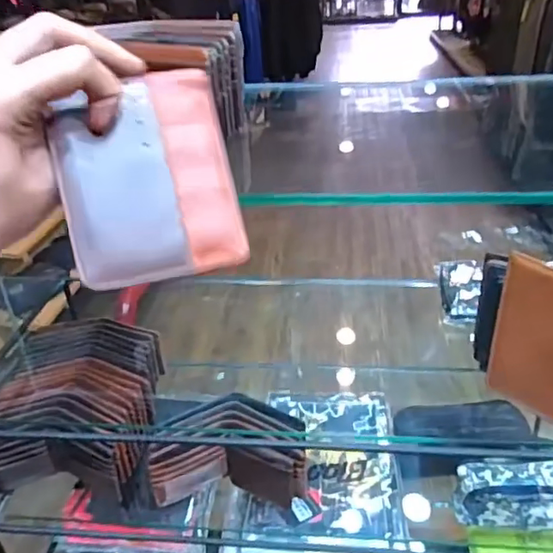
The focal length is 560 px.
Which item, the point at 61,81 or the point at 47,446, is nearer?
the point at 61,81

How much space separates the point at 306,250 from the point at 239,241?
252.0cm

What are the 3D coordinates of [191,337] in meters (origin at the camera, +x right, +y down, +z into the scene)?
(-0.350, 0.248, 2.274)

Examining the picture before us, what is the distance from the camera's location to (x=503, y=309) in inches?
23.11

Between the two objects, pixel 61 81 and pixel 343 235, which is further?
pixel 343 235

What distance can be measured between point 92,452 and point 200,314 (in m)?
1.592

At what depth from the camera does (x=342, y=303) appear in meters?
2.323

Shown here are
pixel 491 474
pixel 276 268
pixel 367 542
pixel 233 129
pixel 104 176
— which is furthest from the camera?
pixel 276 268

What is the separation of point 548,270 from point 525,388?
14.3 centimetres

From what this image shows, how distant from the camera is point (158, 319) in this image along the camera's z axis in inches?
88.80

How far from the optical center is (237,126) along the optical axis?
22.37 inches

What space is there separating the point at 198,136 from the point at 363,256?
2.481m

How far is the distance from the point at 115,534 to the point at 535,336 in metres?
0.644

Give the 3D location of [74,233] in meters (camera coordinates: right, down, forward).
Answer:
(-0.104, -0.022, 0.285)

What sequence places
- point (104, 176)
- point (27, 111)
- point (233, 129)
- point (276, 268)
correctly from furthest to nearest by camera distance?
point (276, 268) > point (233, 129) > point (104, 176) > point (27, 111)

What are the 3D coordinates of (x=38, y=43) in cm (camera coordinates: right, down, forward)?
(-11.7, -11.4, 27.3)

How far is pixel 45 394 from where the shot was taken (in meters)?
0.801

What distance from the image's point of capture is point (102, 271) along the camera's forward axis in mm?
287

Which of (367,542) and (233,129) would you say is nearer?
(233,129)

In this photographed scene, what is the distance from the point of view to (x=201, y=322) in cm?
231.3

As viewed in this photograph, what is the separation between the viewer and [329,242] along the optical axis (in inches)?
112.74

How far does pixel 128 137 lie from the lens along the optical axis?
11.74 inches

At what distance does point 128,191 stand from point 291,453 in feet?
1.636
